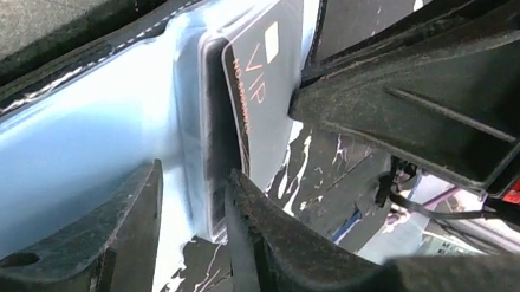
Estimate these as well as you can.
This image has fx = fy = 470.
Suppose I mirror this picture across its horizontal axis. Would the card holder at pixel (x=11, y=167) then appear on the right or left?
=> left
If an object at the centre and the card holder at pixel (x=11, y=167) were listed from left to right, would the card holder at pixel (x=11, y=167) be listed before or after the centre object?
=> before
